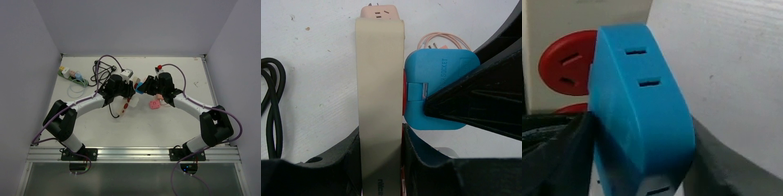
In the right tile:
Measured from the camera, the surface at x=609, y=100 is 0.123 m away.
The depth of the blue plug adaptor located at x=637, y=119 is 0.103 m.
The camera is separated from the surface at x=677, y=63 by 0.304 m.
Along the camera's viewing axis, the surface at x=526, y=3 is 0.120 m out.
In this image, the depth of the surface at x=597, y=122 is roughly 0.142 m.
